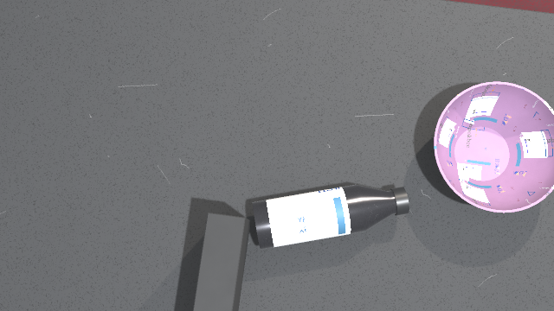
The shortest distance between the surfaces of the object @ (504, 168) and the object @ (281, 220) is 0.041 meters.
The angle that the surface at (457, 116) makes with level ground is 54 degrees.
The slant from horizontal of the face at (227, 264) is 0 degrees.
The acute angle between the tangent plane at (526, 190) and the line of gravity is 33 degrees.
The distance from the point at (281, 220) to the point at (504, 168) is 0.268 meters.
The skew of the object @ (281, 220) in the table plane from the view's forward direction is 79 degrees.
